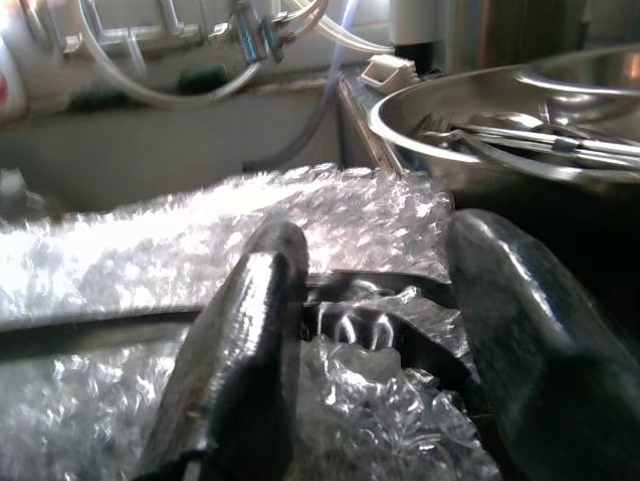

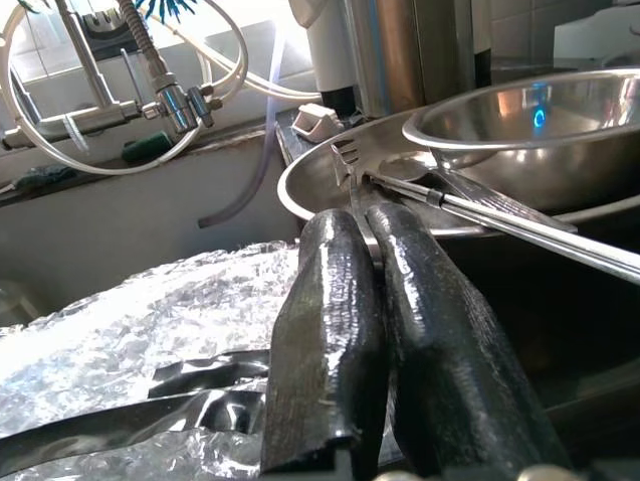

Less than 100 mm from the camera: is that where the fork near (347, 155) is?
No

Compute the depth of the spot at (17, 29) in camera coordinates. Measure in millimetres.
Looks like 478 mm.

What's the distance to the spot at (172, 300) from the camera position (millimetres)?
I'd estimate 136 mm.

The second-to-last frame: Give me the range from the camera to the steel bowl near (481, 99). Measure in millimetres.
Roughly 232 mm from the viewpoint.

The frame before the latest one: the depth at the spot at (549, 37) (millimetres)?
Around 310 mm.

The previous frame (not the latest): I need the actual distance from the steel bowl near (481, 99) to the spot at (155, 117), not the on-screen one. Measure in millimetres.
Approximately 432 mm.

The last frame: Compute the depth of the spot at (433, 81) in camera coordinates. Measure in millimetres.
It's 338 mm away.

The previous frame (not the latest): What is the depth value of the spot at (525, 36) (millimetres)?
Around 309 mm.

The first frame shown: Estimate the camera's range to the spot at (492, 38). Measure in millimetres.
313 mm, roughly.

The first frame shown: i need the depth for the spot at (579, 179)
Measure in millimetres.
It's about 109 mm away.

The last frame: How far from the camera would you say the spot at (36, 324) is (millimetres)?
That's 150 mm.

